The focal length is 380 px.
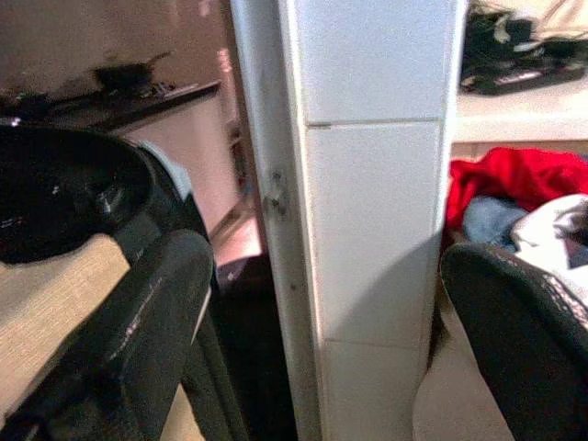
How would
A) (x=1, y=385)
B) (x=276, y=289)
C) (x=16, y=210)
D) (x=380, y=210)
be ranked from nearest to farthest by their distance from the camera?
(x=1, y=385), (x=16, y=210), (x=380, y=210), (x=276, y=289)

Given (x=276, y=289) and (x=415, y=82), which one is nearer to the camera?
(x=415, y=82)

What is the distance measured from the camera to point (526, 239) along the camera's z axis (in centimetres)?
30.6

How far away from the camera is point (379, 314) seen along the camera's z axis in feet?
1.451

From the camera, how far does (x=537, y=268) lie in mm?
75

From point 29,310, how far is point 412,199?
1.028 feet

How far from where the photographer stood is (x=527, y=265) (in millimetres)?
77

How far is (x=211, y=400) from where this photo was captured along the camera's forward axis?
32.9cm

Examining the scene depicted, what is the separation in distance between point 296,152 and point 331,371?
311mm

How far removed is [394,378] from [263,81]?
15.70 inches

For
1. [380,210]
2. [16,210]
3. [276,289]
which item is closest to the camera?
[16,210]

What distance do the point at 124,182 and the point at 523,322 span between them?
0.933ft

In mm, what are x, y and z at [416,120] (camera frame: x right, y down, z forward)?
(106, -94, 327)

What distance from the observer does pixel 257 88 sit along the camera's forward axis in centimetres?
33.4

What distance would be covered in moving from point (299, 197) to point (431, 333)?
23.7 centimetres

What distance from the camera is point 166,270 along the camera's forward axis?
0.248 feet

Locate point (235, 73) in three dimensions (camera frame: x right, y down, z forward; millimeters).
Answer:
(-57, -141, 338)

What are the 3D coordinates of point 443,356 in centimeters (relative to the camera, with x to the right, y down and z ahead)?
(17.6, 15.7, 44.7)

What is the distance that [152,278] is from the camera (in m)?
0.072

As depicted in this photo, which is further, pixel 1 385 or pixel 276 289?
pixel 276 289

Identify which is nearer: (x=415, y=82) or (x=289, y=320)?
(x=415, y=82)

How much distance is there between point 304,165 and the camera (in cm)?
36.5
